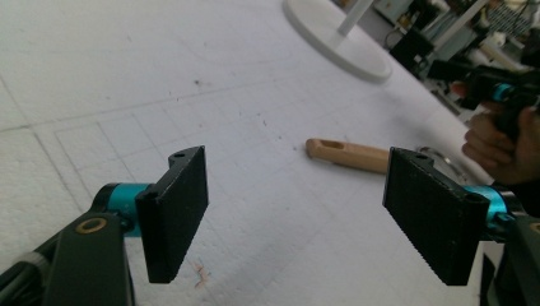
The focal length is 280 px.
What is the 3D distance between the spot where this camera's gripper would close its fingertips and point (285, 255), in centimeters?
6.4

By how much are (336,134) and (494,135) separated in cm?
21.3

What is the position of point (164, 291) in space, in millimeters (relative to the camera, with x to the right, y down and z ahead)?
(-44, 58, 114)

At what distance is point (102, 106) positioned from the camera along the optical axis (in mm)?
154

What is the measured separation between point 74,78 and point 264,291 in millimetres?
156

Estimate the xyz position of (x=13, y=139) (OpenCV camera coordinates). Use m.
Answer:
(-0.113, -0.006, 0.121)

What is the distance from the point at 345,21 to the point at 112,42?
354mm

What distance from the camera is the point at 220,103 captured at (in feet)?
0.678

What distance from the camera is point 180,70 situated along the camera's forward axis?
20.7 cm

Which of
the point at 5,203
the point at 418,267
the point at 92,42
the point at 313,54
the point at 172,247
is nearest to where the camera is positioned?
the point at 172,247

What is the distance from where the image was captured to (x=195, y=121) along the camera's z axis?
0.599 ft

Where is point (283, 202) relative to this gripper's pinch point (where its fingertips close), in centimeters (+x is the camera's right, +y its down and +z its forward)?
(-0.1, 2.4, 6.4)

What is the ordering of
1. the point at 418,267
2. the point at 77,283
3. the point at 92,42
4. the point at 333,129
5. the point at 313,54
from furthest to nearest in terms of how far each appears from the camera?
the point at 313,54 > the point at 333,129 > the point at 418,267 > the point at 92,42 > the point at 77,283

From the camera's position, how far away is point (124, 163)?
5.51 inches

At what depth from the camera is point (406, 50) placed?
2.667m

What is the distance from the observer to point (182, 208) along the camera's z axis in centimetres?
7.6

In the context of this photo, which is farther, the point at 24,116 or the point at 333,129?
the point at 333,129

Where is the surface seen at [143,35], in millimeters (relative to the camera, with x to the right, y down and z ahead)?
(-98, -91, 211)

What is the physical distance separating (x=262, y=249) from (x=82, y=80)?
14.0cm

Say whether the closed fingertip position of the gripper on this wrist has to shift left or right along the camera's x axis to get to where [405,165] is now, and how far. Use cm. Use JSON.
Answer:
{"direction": "right", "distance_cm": 3.5}

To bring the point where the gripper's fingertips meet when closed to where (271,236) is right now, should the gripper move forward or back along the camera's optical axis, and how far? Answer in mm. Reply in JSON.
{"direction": "forward", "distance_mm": 43}

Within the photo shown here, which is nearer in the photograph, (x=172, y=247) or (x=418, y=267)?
(x=172, y=247)

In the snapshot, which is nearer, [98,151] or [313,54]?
[98,151]

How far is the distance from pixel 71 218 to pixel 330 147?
0.171 meters

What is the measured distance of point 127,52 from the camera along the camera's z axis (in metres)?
0.191

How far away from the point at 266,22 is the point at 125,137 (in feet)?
0.865

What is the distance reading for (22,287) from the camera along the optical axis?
53 millimetres
